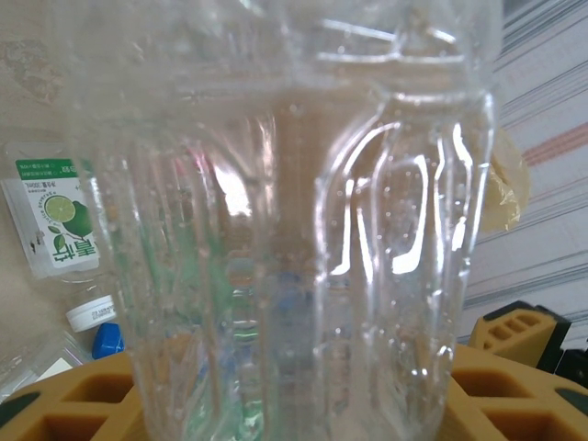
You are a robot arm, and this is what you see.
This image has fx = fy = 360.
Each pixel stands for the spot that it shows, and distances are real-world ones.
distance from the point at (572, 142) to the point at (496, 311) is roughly 23.9 in
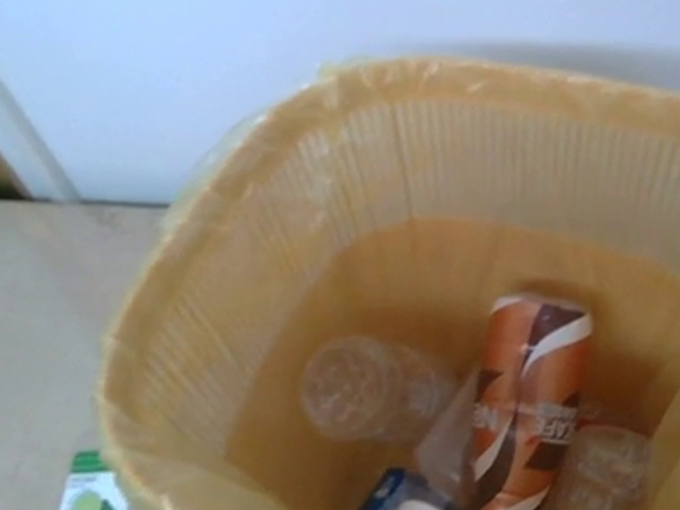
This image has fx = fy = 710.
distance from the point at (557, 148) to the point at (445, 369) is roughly 7.1 in
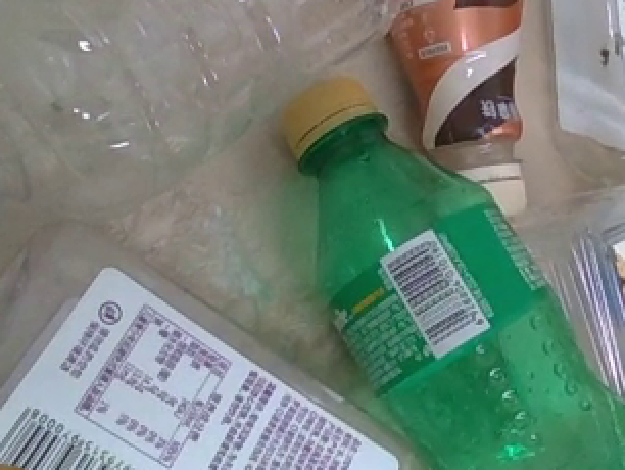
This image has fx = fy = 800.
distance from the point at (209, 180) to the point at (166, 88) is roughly 2.7 in
